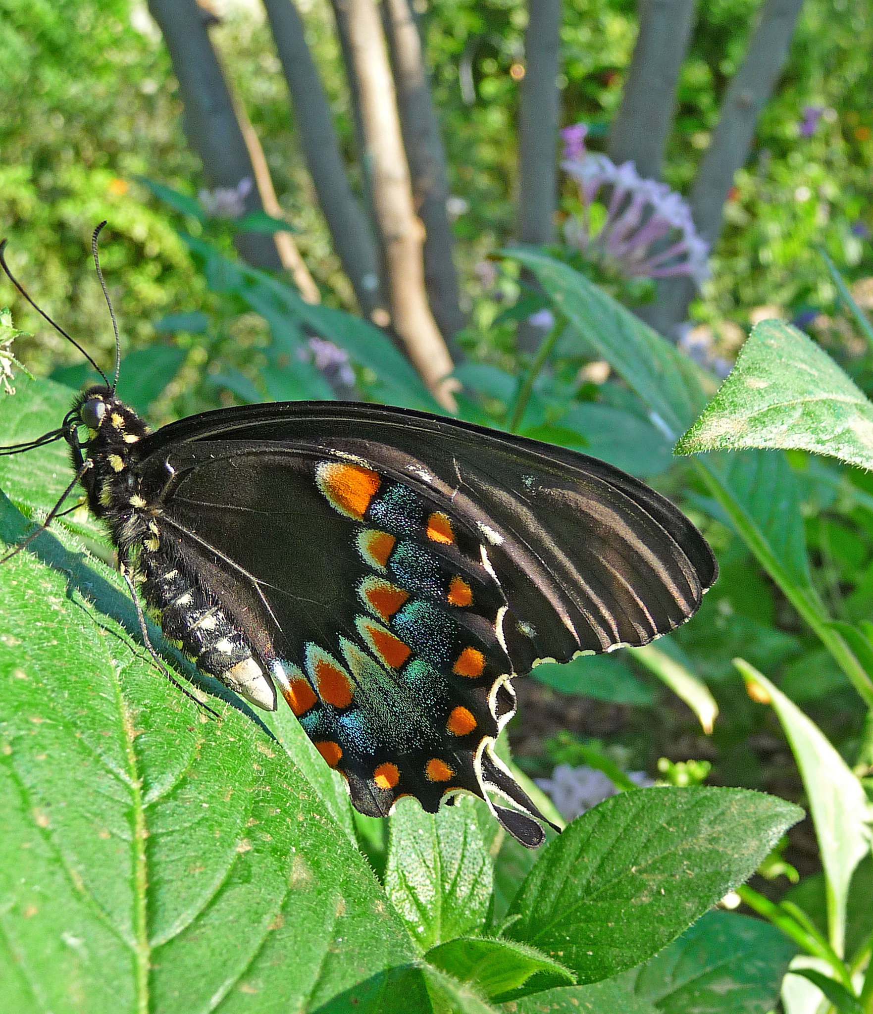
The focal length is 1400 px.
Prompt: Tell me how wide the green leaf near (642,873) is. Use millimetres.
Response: 13 millimetres.

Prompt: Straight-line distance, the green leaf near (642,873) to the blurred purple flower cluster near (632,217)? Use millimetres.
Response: 165 millimetres.

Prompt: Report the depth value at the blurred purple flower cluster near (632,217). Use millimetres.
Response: 258 millimetres.

